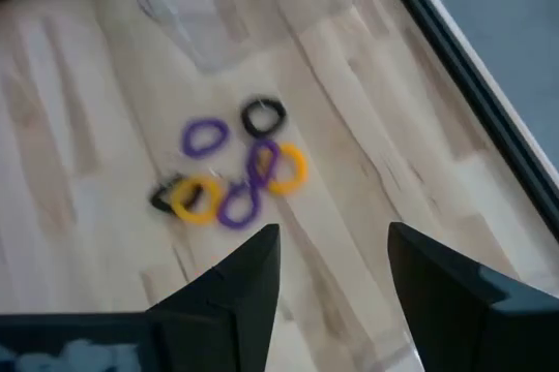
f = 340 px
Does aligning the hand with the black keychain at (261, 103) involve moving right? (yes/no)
No

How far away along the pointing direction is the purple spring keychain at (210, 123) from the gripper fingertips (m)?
The purple spring keychain at (210, 123): 0.292 metres.

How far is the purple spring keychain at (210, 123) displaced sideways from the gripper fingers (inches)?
Just about 4.9 inches left.

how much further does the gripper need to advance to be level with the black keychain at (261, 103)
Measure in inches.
Looks like 11.8 inches.

